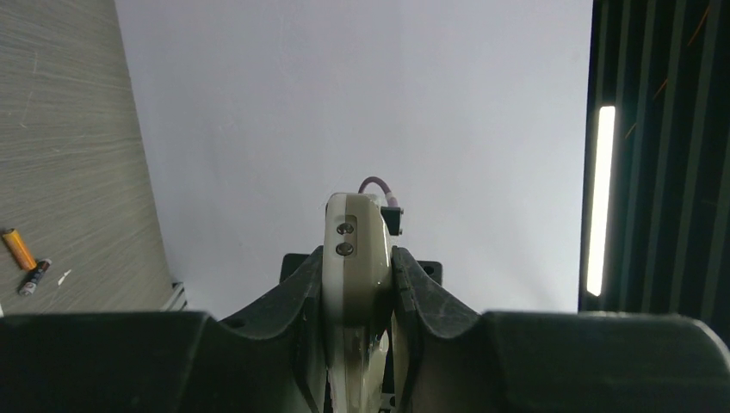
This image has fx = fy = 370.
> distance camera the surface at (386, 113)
roughly 29.6 inches
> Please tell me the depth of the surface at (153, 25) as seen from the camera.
roughly 25.1 inches
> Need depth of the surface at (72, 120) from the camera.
roughly 18.2 inches
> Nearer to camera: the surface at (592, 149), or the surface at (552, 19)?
the surface at (552, 19)
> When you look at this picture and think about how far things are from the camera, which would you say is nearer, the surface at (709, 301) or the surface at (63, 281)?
the surface at (63, 281)
